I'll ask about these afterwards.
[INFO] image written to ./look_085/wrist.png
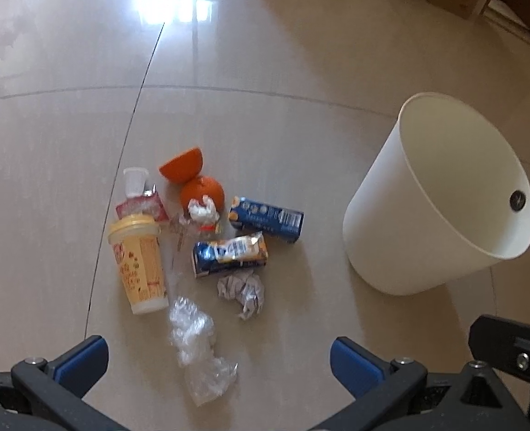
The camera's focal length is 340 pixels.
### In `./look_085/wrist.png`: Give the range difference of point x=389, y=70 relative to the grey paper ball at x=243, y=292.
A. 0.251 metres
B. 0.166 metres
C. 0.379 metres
C. 0.379 metres

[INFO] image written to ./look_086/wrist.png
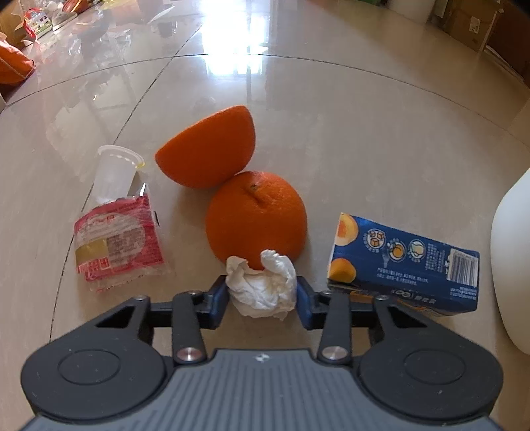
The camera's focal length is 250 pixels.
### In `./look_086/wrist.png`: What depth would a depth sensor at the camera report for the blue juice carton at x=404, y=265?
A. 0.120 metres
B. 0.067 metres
A. 0.120 metres

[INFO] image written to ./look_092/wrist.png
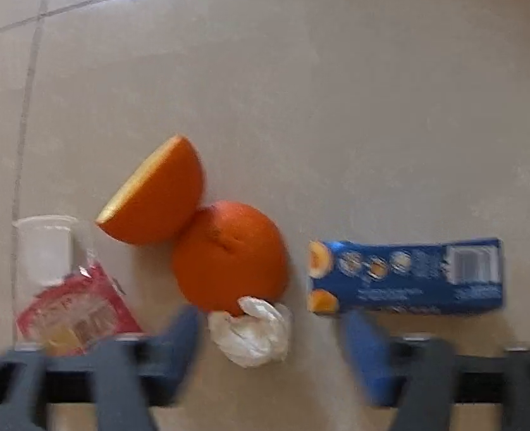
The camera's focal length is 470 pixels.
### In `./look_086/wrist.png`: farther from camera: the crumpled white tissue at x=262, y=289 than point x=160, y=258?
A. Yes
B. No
B. No

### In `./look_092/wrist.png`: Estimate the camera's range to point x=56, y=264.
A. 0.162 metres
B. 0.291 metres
B. 0.291 metres

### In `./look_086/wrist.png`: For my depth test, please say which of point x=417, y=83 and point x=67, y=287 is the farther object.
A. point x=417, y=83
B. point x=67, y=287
A. point x=417, y=83

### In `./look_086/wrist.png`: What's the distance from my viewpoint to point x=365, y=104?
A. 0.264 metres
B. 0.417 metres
A. 0.264 metres

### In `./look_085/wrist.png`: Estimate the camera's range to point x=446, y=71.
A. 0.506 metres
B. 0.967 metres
B. 0.967 metres

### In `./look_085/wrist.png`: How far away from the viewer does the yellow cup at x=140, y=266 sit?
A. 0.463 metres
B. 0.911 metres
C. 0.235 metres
A. 0.463 metres

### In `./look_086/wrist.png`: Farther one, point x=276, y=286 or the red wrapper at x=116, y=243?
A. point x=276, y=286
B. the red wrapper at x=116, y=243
B. the red wrapper at x=116, y=243

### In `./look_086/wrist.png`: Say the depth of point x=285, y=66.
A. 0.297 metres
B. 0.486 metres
A. 0.297 metres

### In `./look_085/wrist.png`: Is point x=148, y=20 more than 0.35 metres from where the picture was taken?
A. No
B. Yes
B. Yes

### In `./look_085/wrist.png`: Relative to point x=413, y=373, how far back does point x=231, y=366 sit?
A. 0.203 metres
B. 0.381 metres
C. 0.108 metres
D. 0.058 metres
B. 0.381 metres

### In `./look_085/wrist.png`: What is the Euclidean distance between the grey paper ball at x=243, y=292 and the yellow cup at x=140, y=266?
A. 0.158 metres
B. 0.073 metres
A. 0.158 metres

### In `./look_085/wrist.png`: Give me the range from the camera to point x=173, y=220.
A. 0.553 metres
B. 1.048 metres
A. 0.553 metres

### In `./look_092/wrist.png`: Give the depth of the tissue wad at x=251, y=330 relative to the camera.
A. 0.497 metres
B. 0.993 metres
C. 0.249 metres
C. 0.249 metres

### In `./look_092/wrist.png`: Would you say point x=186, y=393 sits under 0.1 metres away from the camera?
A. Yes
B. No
B. No

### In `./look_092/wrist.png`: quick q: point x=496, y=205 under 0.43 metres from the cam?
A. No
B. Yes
B. Yes

